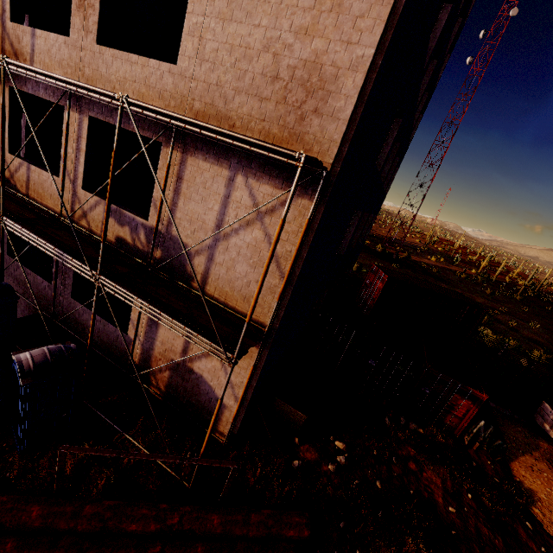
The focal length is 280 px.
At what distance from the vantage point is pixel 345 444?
9.90 m

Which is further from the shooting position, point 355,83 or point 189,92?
point 189,92

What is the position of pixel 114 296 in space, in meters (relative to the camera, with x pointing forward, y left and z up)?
(12.45, 7.30, -0.91)

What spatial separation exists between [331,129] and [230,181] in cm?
261

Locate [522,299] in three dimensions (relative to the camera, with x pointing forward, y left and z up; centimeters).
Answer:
(7506, -6674, -622)

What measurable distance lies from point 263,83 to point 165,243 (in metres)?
4.75

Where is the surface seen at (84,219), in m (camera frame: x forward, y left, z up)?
(9.07, 6.31, 1.86)

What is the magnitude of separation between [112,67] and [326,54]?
5.94 m

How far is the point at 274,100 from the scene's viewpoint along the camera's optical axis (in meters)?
6.00

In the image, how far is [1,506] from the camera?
16.3 feet

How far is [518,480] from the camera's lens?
37.1ft

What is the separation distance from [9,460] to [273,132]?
9664mm

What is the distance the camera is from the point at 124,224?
8.41 metres

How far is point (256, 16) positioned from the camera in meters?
5.83

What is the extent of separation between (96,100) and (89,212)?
3.23 metres

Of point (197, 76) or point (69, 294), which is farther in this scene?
point (69, 294)

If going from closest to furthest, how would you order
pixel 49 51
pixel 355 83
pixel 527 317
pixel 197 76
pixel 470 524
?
pixel 355 83 → pixel 197 76 → pixel 49 51 → pixel 470 524 → pixel 527 317

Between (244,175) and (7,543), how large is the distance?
8.32 m

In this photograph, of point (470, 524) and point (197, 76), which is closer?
point (197, 76)

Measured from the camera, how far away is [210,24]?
246 inches

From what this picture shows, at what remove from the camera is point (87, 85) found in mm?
5680

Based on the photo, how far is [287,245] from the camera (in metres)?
6.51

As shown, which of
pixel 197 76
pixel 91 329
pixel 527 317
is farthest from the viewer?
pixel 527 317
